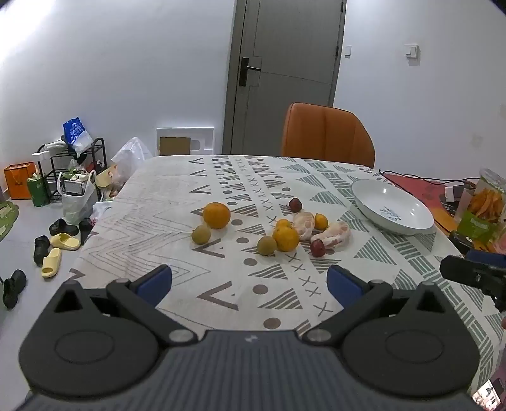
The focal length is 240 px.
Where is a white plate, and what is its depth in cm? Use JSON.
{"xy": [391, 207], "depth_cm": 48.3}
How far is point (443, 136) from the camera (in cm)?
78.9
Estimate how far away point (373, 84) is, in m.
1.24
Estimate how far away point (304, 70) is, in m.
1.60
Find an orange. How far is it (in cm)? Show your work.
Position in the image: (215, 213)
Edges: (206, 205), (226, 224)
Size in pixels = √((226 − 206)² + (224 − 205)²) = 28 px
True size ≈ 4.2 cm
Depth = focal length × true size / size in pixels = 240 × 4.2 / 28 = 36.0 cm
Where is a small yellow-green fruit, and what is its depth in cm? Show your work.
Position in the image: (201, 234)
Edges: (194, 242), (208, 228)
Size in pixels = √((208 − 194)² + (242 − 228)²) = 20 px
True size ≈ 2.8 cm
Depth = focal length × true size / size in pixels = 240 × 2.8 / 20 = 33.6 cm
